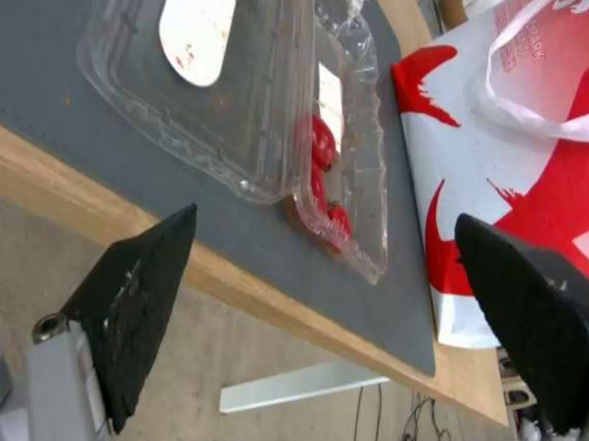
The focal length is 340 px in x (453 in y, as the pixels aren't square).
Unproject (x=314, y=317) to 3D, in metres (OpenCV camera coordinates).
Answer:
(0.014, 0.048, 0.223)

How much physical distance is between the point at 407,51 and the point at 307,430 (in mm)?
1034

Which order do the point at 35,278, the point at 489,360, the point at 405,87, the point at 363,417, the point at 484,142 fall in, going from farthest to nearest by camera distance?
1. the point at 363,417
2. the point at 35,278
3. the point at 489,360
4. the point at 405,87
5. the point at 484,142

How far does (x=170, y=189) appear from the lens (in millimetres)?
156

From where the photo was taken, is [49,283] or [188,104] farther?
[49,283]

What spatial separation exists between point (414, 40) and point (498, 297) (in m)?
0.65

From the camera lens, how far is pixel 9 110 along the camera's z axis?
11.4 centimetres

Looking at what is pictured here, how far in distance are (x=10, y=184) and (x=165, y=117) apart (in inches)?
2.53

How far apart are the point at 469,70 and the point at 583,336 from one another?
1.185 feet

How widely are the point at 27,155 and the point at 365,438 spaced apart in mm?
1604

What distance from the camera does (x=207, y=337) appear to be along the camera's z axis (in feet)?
3.21

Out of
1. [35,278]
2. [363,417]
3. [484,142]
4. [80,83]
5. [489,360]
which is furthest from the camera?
[363,417]

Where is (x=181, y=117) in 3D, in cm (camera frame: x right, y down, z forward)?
(-5.6, -3.8, 16.8)

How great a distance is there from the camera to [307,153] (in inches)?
7.90

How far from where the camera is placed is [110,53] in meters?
0.15

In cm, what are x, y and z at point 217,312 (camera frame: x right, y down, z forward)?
(-23.3, 21.0, 102.5)

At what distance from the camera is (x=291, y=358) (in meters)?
1.24

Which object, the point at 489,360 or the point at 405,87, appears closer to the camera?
the point at 405,87

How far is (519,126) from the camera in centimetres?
29.5

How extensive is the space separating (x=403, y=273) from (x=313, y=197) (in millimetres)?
183

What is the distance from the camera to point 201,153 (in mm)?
173

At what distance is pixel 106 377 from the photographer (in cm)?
7.4

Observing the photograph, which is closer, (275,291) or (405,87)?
(275,291)
